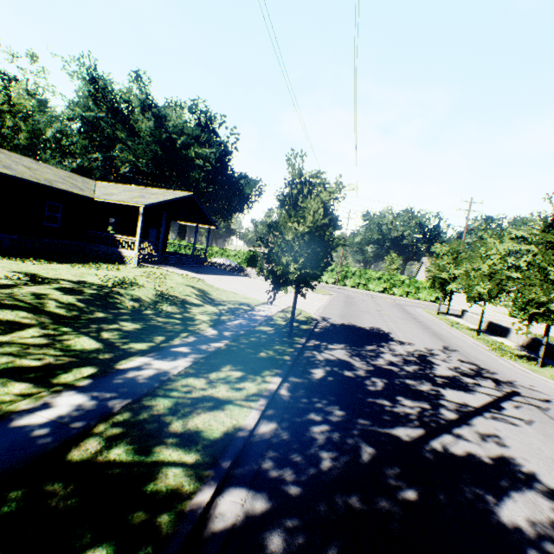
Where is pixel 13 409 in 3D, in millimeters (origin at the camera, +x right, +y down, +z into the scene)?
(-3947, 1977, 4148)

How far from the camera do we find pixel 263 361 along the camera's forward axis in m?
7.65

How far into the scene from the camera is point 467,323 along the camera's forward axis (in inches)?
942

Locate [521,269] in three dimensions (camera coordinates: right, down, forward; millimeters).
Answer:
(11366, -342, 12875)

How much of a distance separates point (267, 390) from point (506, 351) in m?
14.7

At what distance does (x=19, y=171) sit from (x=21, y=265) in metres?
8.40

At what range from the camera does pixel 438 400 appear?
7.24 m

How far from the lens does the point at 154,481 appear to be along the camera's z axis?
3.32 meters

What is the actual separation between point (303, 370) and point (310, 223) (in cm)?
465

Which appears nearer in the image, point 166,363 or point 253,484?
point 253,484

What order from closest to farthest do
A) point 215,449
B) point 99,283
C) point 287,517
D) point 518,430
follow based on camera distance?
point 287,517, point 215,449, point 518,430, point 99,283

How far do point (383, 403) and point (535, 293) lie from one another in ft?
35.6

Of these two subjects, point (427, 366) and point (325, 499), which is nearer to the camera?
point (325, 499)

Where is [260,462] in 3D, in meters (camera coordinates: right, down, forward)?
(-0.25, 2.73, 4.07)

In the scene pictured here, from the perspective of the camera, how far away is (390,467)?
14.5 feet

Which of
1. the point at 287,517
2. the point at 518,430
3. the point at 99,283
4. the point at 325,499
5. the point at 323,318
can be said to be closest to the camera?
the point at 287,517

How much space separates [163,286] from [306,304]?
32.3 ft

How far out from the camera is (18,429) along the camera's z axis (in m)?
3.78

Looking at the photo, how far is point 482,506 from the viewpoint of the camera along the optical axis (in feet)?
12.8

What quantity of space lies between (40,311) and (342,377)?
8.82 meters

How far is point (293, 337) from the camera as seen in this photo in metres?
10.6

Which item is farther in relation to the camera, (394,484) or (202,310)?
(202,310)

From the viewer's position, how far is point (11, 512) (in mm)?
2713
